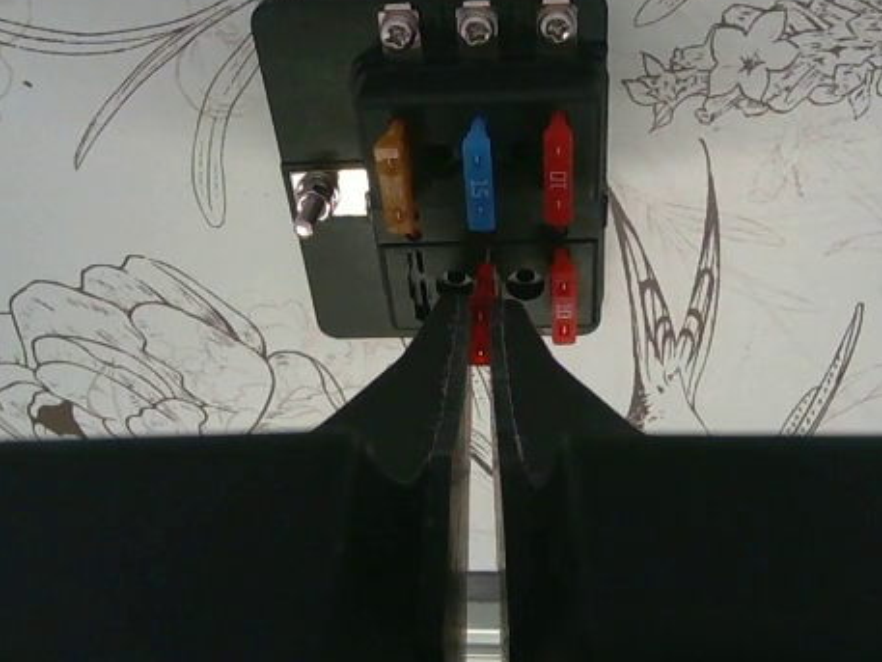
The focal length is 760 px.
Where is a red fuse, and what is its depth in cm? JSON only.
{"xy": [556, 139], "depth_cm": 13.4}
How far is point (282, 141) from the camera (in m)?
0.161
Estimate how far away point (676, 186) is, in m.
0.170
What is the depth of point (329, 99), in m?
0.153
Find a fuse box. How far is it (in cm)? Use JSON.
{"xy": [441, 112], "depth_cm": 13.8}
